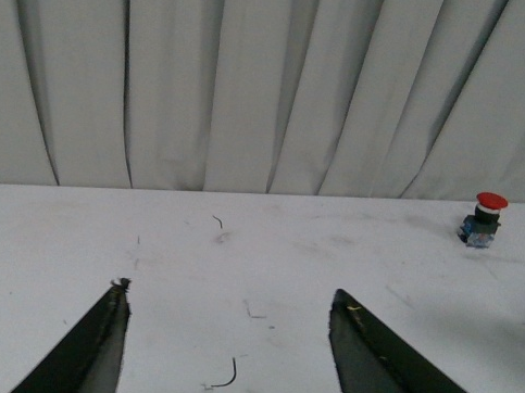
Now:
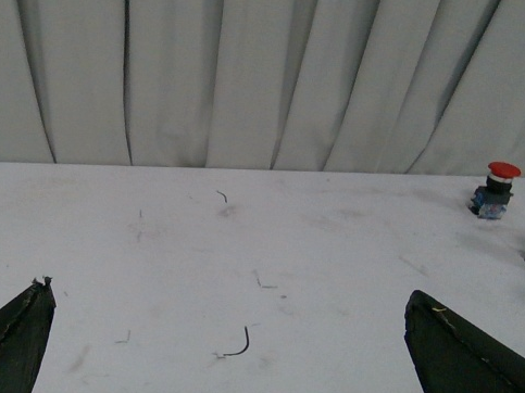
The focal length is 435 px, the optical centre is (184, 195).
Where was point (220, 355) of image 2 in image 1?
[208, 386]
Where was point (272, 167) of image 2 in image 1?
[267, 191]
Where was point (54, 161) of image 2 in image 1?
[57, 183]
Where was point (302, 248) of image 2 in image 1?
[293, 276]
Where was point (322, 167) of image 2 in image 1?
[316, 192]
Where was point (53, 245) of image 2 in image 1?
[54, 272]
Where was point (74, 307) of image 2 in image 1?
hidden
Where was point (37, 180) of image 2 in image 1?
[40, 203]
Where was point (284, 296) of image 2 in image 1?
[272, 327]
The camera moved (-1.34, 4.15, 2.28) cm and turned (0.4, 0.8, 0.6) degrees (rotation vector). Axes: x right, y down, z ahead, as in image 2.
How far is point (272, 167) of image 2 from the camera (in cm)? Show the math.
In image 1: (267, 191)
Lens distortion: small
With the camera's turn undone = (267, 191) rotated by (-0.4, -0.8, -0.6) degrees = (261, 193)
Parallax in y = 193 - 167 = 26 px
Pixels from centre = 193 - 195 = -2 px
Depth = (focal length × move down - pixels from centre × move ahead) / parallax = (435 × 4.15 - (-2) × 2.28) / 26 = (1805.25 - (-4.56)) / 26 = 1809.81 / 26 = 69.6 cm
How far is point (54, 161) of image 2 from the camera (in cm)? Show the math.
In image 1: (57, 183)
Lens distortion: small
With the camera's turn undone = (57, 183) rotated by (-0.4, -0.8, -0.6) degrees = (50, 187)
Parallax in y = 187 - 161 = 26 px
Pixels from centre = 187 - 195 = -8 px
Depth = (focal length × move down - pixels from centre × move ahead) / parallax = (435 × 4.15 - (-8) × 2.28) / 26 = (1805.25 - (-18.24)) / 26 = 1823.49 / 26 = 70.1 cm
